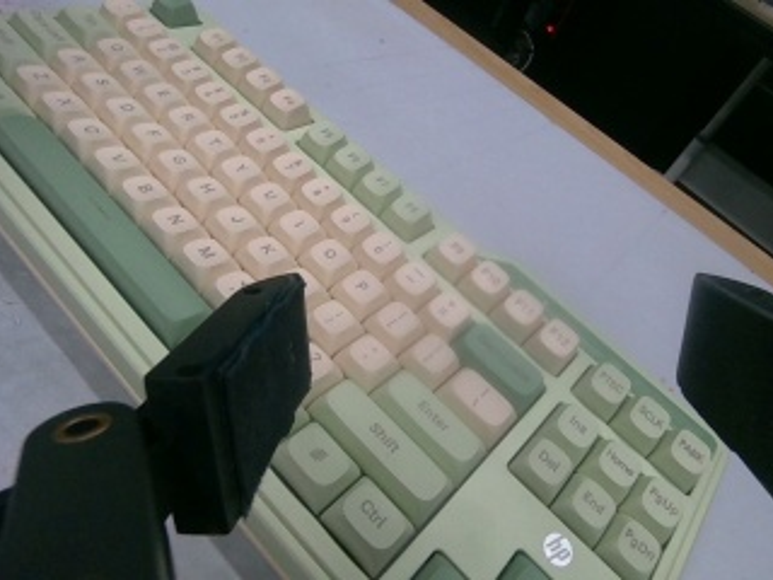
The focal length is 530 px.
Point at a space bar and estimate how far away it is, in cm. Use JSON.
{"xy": [138, 271], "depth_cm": 17.3}
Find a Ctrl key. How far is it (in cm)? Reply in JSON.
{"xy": [365, 523], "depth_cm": 14.7}
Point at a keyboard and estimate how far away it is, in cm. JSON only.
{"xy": [491, 455], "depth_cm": 18.1}
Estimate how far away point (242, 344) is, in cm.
7.3
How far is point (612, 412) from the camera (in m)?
0.20
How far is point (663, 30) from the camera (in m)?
1.52
